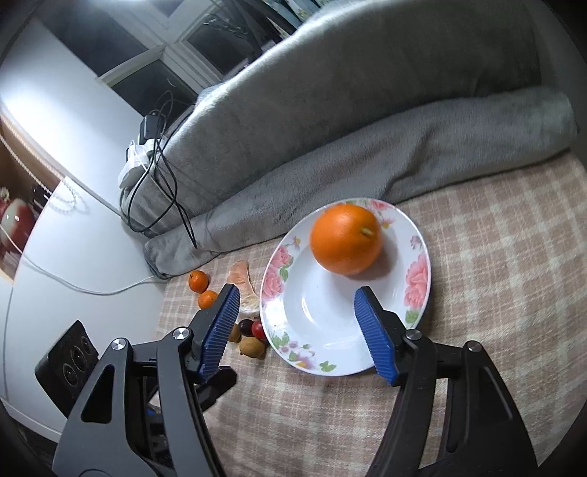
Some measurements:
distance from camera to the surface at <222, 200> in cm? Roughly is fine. 37 cm
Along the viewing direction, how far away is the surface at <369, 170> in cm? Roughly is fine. 23 cm
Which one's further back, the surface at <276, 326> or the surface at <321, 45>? The surface at <276, 326>
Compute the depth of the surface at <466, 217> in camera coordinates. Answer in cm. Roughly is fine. 18 cm
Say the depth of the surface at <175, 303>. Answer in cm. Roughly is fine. 43 cm
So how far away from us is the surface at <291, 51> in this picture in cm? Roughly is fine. 17 cm
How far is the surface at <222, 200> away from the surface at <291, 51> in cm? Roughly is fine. 26 cm
